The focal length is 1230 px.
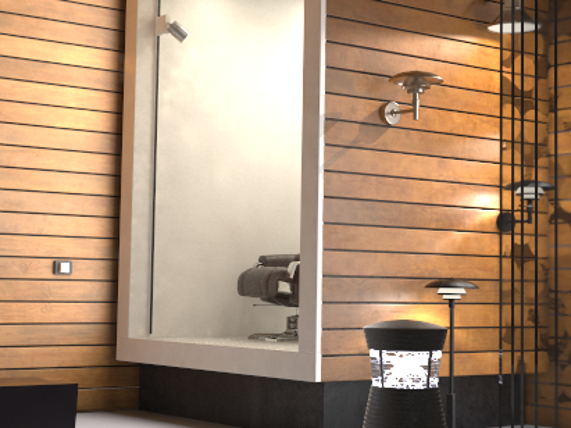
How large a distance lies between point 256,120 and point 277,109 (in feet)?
0.66

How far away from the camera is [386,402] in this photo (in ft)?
12.6

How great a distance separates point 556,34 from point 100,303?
184 inches

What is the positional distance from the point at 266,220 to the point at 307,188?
2063mm

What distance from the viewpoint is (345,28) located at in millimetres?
6389

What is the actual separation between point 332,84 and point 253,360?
5.05 ft

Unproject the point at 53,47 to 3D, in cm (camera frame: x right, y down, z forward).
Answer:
(-144, -103, 764)

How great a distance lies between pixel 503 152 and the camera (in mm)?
3857

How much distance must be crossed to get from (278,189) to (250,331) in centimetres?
98

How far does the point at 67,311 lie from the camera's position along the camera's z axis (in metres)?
7.63

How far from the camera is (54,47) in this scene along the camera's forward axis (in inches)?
301

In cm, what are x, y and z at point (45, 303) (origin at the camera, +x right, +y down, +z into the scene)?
(-146, 54, 754)

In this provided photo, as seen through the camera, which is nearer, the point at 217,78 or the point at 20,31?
the point at 20,31

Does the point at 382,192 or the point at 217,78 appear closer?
the point at 382,192

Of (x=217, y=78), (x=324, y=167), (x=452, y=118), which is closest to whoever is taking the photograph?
(x=324, y=167)

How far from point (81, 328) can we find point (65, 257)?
0.45 meters

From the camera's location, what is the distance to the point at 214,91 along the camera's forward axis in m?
8.13

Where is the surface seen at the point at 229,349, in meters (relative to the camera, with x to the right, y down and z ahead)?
(-0.30, 0.74, 6.79)

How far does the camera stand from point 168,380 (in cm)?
764

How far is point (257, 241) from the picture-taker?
830 cm

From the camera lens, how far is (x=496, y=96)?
7063 millimetres

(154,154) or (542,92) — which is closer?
(542,92)

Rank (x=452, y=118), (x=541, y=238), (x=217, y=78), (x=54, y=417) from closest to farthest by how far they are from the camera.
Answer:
(x=541, y=238), (x=54, y=417), (x=452, y=118), (x=217, y=78)
